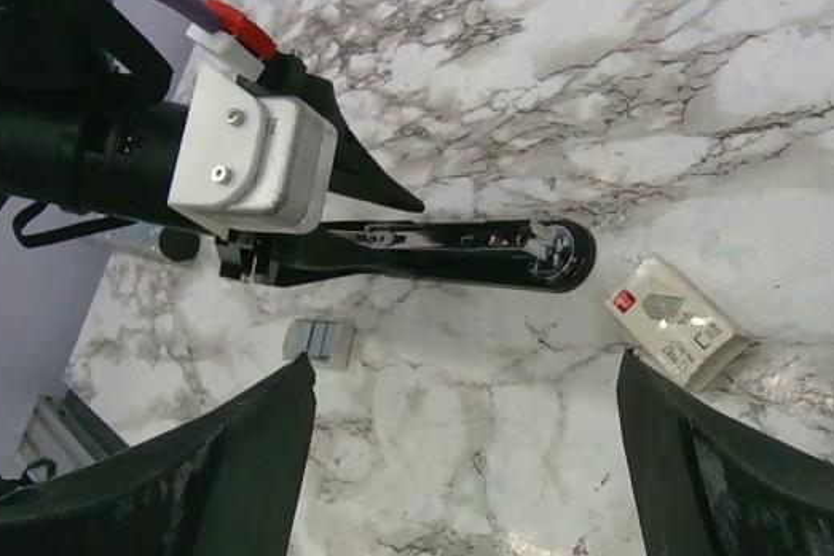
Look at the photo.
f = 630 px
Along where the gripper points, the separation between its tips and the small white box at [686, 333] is 67 mm.
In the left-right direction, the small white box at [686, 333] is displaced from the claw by 85 mm to the right.
